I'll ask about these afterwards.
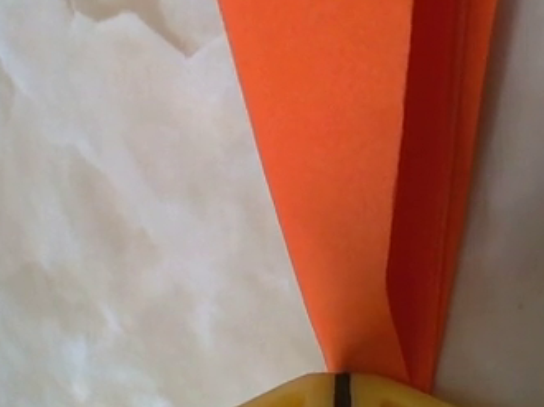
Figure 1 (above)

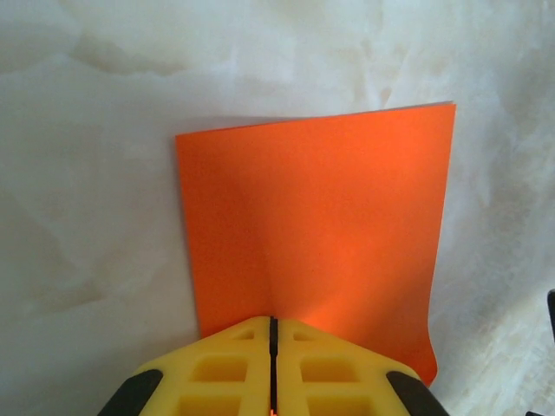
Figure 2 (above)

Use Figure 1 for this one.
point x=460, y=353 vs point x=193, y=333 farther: point x=193, y=333
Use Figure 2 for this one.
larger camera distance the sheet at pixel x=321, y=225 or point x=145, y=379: the sheet at pixel x=321, y=225
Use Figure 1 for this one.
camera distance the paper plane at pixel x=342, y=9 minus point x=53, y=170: -3 inches
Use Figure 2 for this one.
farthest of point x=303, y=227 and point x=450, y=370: point x=450, y=370
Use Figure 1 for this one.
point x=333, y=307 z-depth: 3 inches
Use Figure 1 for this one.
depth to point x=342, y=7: 3 inches
